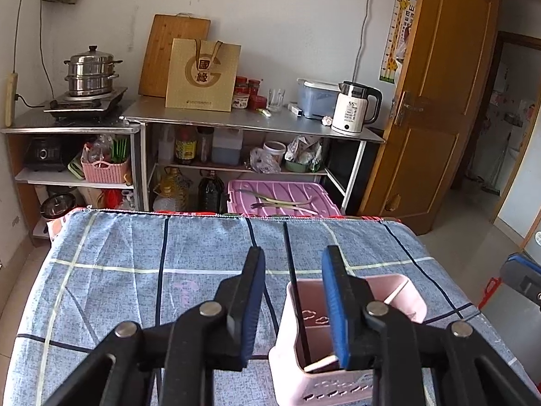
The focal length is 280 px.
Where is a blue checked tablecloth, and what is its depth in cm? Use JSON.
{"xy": [149, 280], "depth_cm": 37.6}
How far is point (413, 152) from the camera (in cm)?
149.0
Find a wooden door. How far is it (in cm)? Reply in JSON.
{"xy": [434, 86], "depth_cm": 132.1}
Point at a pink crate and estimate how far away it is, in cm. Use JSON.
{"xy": [282, 199], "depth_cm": 142.4}
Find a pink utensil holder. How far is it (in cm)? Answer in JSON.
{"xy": [296, 385], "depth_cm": 22.3}
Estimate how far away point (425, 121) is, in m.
1.410
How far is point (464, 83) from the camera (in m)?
1.407
